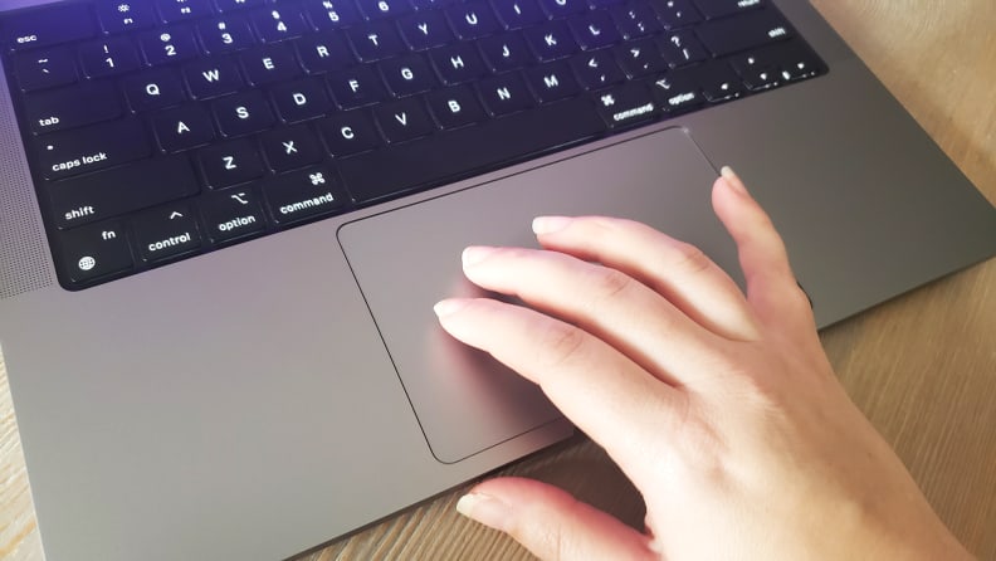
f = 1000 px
**Question:** What's the real length of the shift key located at 121,190, longest dimension?
1) 2 centimeters
2) 4 centimeters
**Answer:** 2

**Question:** Next: overall length of the black keyboard key located at 467,151.
1) 2 centimeters
2) 8 centimeters
3) 4 centimeters
**Answer:** 2

**Question:** Planning a pinch grasp: is the fn key located at 94,252 narrower than the 0.8 centimeters finger gap?
1) No
2) Yes
**Answer:** 1

